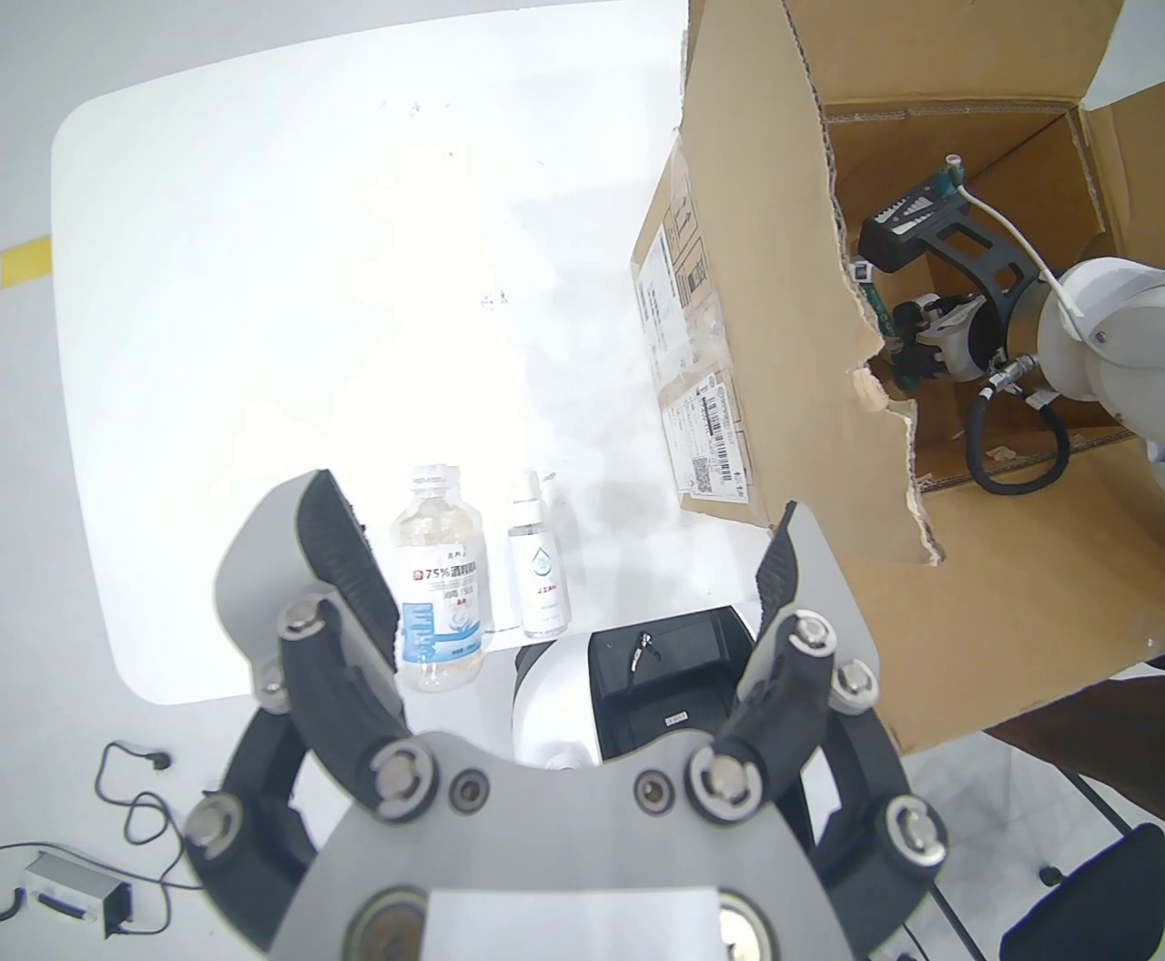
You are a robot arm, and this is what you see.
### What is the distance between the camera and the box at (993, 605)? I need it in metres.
Around 0.205 metres.

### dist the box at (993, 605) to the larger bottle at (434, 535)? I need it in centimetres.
Around 34.7 centimetres.

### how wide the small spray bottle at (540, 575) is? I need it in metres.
Around 0.039 metres.

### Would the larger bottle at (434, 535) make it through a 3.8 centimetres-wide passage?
No.

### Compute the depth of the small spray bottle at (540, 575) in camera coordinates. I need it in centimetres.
Around 36.0 centimetres.

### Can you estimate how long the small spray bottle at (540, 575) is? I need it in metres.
Around 0.146 metres.

